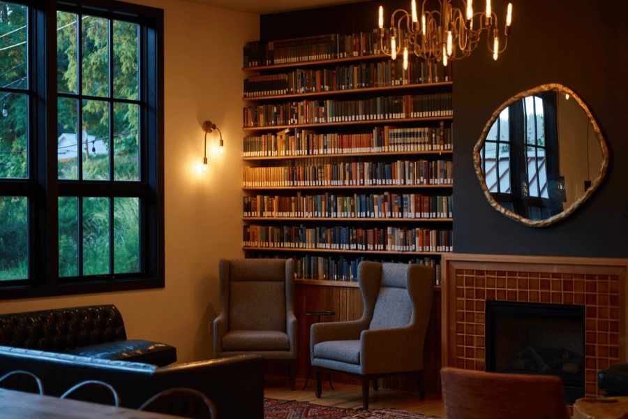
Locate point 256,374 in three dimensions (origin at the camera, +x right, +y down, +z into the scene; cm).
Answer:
(-31, 88, 422)

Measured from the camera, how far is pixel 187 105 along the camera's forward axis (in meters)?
7.31

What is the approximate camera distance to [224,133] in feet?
25.1

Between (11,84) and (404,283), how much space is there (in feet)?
11.6

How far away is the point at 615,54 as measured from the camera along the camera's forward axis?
19.0 feet

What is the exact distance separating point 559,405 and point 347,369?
10.2 feet

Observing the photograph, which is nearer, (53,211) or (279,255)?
(53,211)

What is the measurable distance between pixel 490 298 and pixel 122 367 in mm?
3355

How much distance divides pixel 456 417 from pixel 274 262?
387 centimetres

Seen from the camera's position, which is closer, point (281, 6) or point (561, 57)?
point (561, 57)

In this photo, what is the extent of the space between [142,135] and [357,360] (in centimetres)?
279

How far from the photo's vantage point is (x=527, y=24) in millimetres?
6156

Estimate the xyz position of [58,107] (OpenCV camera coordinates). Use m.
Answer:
(-2.10, -0.83, 6.48)

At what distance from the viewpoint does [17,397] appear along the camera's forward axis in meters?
3.01

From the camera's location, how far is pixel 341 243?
288 inches

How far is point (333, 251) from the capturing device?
7.37 metres

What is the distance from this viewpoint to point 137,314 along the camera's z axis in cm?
685

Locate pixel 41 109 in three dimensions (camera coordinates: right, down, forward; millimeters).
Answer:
(-2174, -799, 6305)

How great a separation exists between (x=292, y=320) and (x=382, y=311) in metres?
0.81

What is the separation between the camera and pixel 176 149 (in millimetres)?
7195
